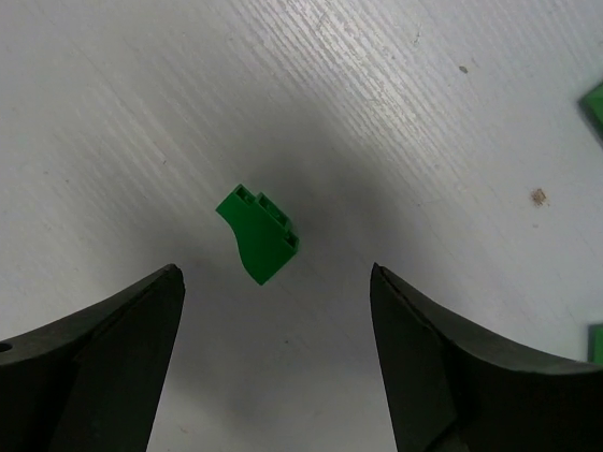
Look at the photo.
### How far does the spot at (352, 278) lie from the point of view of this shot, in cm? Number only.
17.0

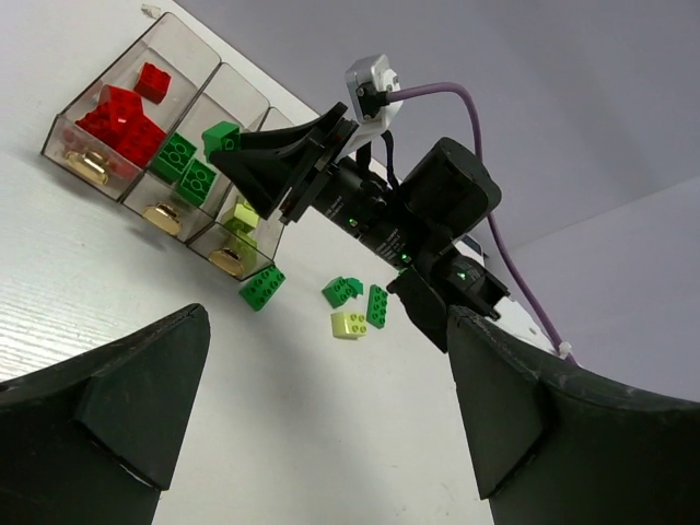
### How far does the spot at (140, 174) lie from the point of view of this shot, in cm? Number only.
39.7

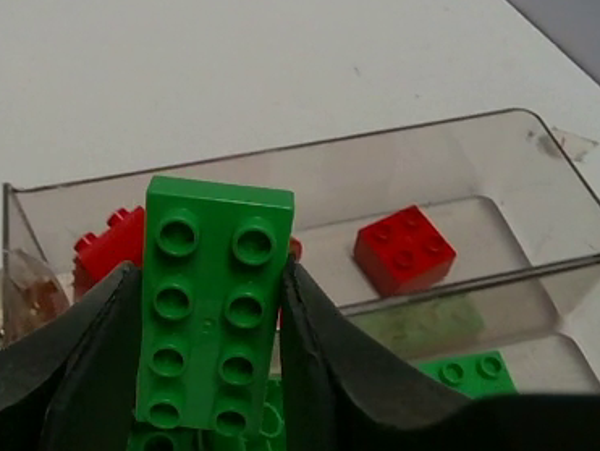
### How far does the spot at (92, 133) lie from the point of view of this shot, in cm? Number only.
34.1

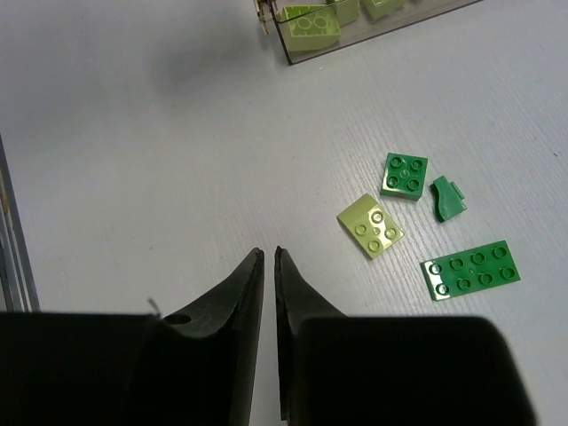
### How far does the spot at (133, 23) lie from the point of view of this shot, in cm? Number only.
38.0

